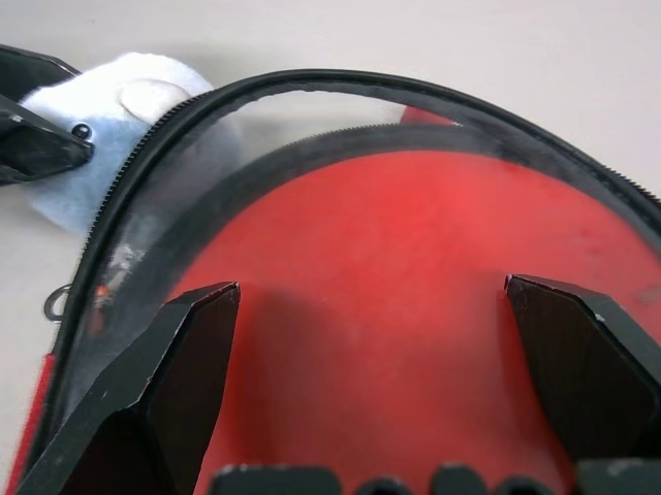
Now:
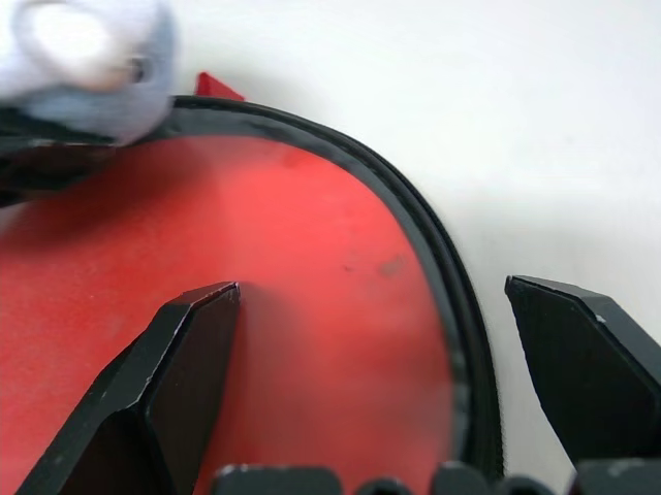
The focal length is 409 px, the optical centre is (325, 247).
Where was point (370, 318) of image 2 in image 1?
hidden
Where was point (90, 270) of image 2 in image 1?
[330, 276]
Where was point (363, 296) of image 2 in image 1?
hidden
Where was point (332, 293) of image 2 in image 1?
hidden
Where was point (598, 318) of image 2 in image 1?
on the gripper
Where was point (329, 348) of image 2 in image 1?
hidden
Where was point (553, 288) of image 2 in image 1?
on the gripper
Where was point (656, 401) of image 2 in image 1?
on the gripper
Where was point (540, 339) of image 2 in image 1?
on the gripper
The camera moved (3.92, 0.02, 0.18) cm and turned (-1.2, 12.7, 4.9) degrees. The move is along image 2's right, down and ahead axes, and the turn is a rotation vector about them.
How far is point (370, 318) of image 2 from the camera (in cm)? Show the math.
Same point in image 1: hidden, so can't triangulate
Depth ≈ 10.2 cm
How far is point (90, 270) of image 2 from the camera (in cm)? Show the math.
Same point in image 1: (330, 276)
Lens distortion: small
Corrected for the turn = (330, 276) rotated by (1.2, -12.7, -4.9) degrees = (240, 271)
Parallax in x = 240 - 90 = 150 px
Pixels from centre = 240 - 325 = -85 px
Depth = (focal length × move right - pixels from centre × move ahead) / parallax = (409 × 3.92 - (-85) × 0.18) / 150 = (1603.28 - (-15.3)) / 150 = 1618.58 / 150 = 10.8 cm
